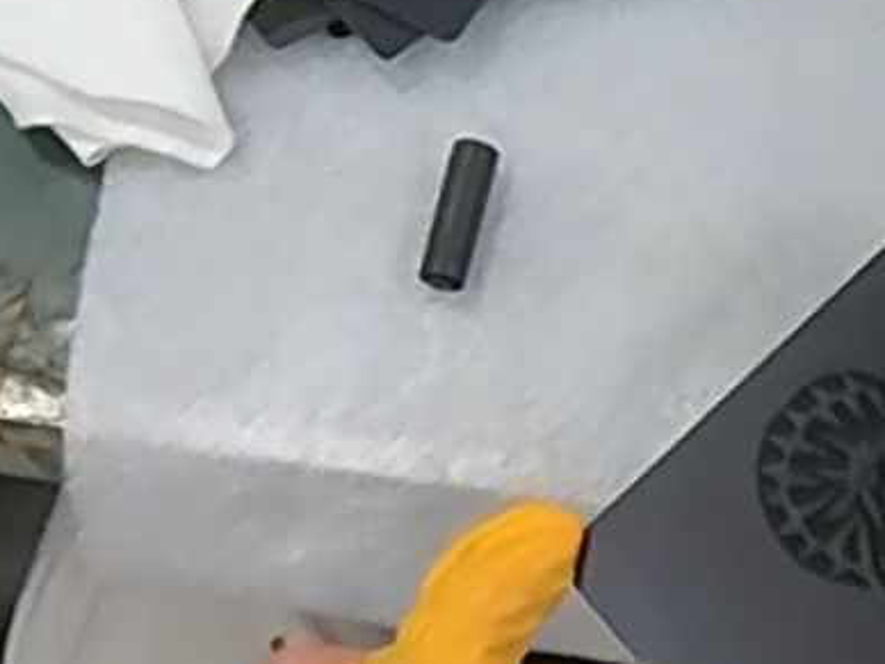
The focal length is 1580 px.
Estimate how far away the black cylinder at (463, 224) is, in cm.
31.9
